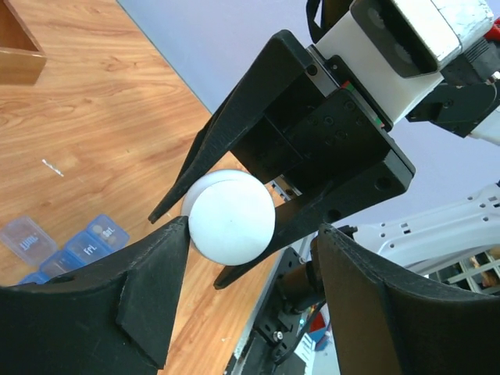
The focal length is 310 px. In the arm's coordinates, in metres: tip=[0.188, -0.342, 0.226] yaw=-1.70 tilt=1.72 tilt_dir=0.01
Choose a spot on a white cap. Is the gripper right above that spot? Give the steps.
White cap: at (228, 205)
Spot straight below the gripper: (253, 228)
Offset right in the picture ≈ -0.021 m
Offset up in the picture ≈ -0.004 m
Picture right, in the arm's axes = (cos(yaw), sin(yaw)) = (cos(-1.70), sin(-1.70)) = (-0.129, -0.992)
Picture up, in the arm's axes = (-sin(yaw), cos(yaw)) = (0.992, -0.129)
Move = offset right · picture right + offset up · picture up = -0.021 · (-0.129, -0.992) + (-0.004) · (0.992, -0.129) = (-0.001, 0.021) m
Goal = tip + move = (0.188, -0.342) + (-0.001, 0.021) = (0.187, -0.321) m
Distance to move = √((-0.001)² + 0.021²) = 0.021 m
Lined up (within 0.02 m)? 0.021 ≥ 0.02, so no
